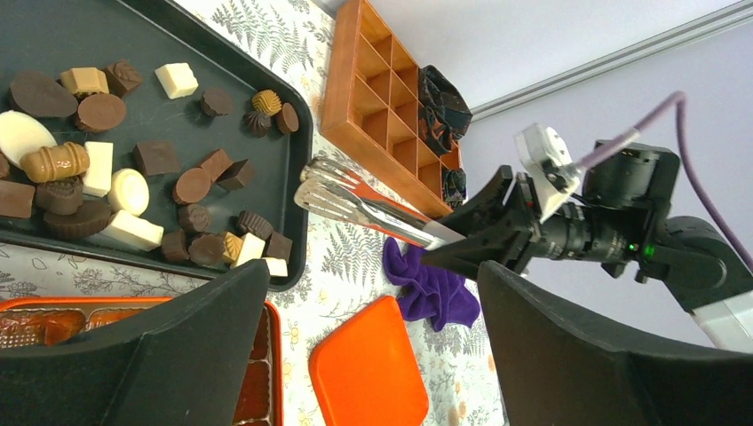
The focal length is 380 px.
From the end effector fingertips to the chocolate at pixel column 40, row 98 it is 10.1 inches.
In the gripper's forward direction, the gap from the tips to the black tray at pixel column 67, row 35 measures 8.1 inches.
Straight-line range from the fingertips to the fern-printed table covering at pixel column 281, row 30: 17.6 inches.
With respect to the fingers, the black tray at pixel column 67, row 35 is located on the left.
